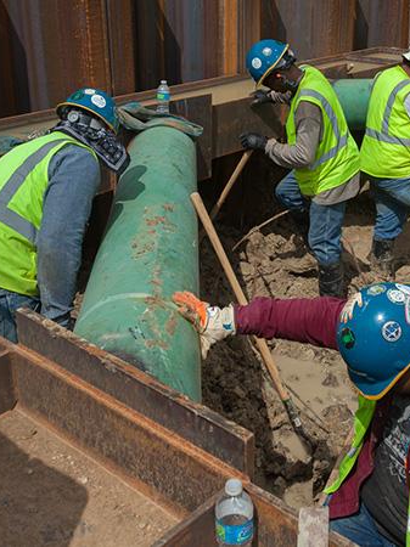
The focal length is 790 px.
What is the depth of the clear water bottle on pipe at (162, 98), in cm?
609.2
